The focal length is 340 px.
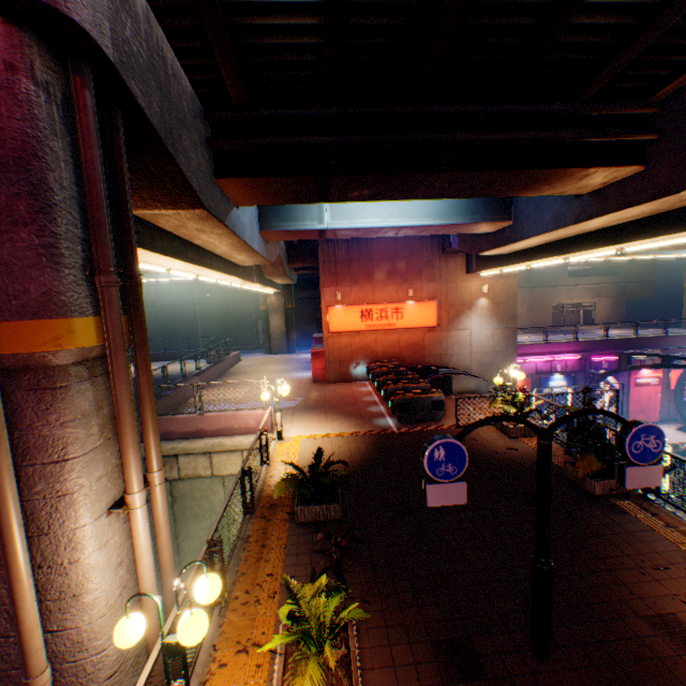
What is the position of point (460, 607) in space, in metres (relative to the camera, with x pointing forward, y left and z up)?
(5.49, -1.88, -4.23)

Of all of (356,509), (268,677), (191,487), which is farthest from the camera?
(191,487)

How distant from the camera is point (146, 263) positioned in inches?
343

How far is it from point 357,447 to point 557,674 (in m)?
7.61

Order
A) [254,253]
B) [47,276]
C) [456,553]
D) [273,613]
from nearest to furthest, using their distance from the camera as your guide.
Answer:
[47,276]
[273,613]
[456,553]
[254,253]

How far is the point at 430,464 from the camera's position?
4230 mm

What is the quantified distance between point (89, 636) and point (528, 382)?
28472 millimetres

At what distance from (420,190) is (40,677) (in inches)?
408

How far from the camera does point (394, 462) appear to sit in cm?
1045

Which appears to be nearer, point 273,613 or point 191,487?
point 273,613

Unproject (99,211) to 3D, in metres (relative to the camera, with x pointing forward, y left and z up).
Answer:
(3.79, 2.70, 1.45)

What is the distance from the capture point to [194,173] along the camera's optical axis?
601 cm

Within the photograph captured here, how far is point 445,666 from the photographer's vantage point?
4625 mm

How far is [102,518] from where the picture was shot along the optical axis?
403 cm

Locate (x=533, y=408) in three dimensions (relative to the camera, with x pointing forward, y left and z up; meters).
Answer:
(11.70, -6.49, -2.25)

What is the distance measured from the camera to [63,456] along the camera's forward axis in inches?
145

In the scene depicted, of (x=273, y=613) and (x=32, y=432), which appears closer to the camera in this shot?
(x=32, y=432)

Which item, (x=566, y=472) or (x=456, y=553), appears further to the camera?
(x=566, y=472)

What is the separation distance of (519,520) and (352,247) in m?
16.4

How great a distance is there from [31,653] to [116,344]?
3250mm

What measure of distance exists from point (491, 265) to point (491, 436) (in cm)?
972

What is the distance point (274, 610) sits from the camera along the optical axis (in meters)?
5.58

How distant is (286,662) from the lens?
4.38 meters
